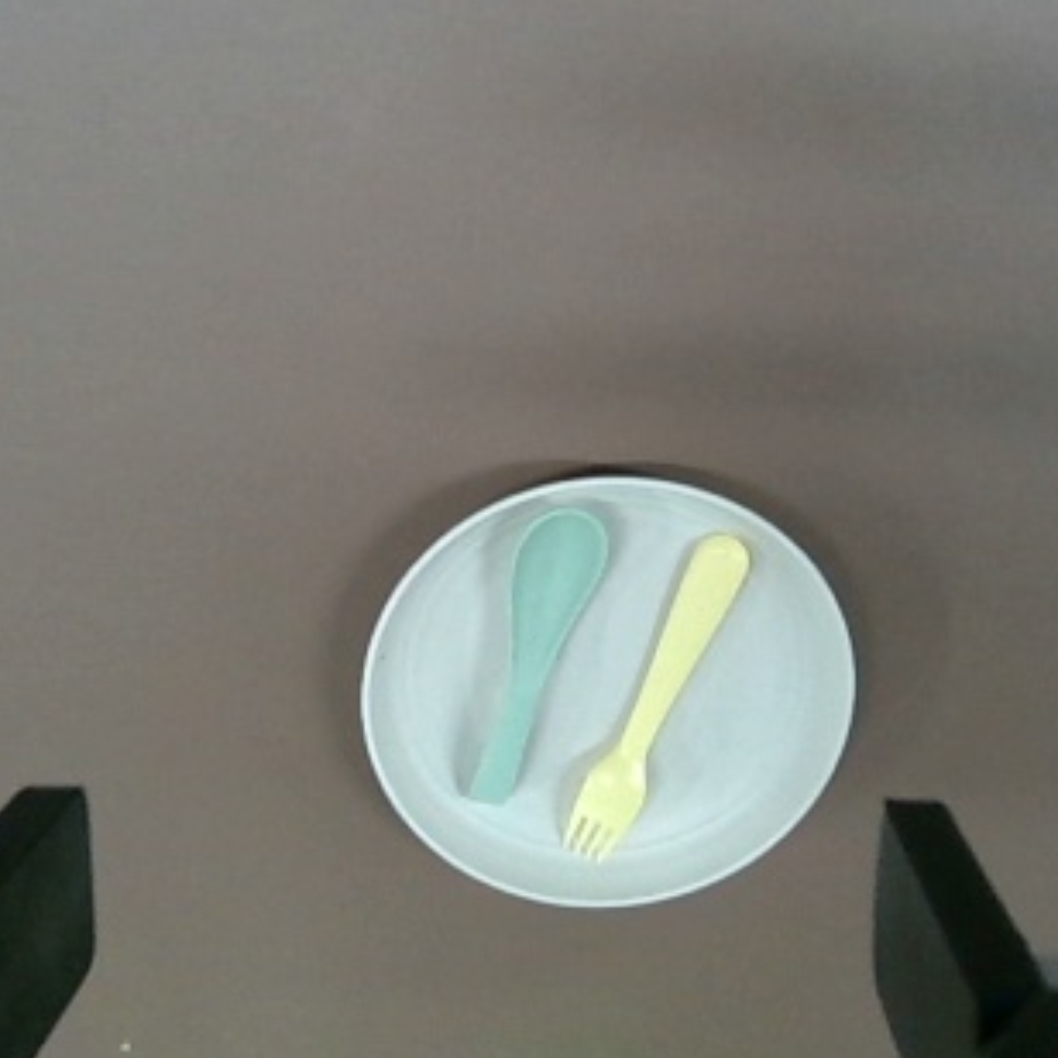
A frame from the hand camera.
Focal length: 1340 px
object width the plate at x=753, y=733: 0.199 m
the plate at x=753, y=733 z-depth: 0.568 m
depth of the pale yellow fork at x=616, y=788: 0.561 m
